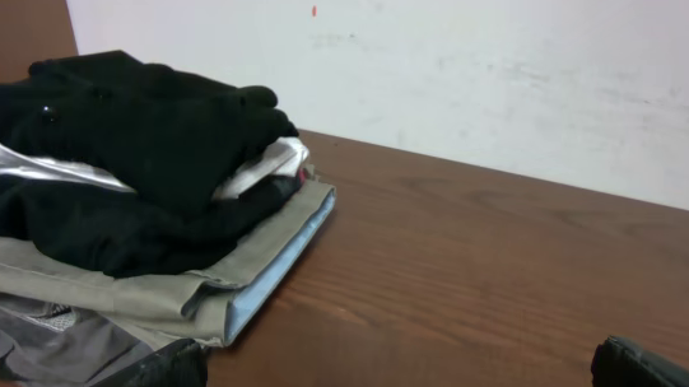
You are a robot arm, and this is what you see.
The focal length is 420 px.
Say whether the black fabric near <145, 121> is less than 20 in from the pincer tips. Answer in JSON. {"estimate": true}
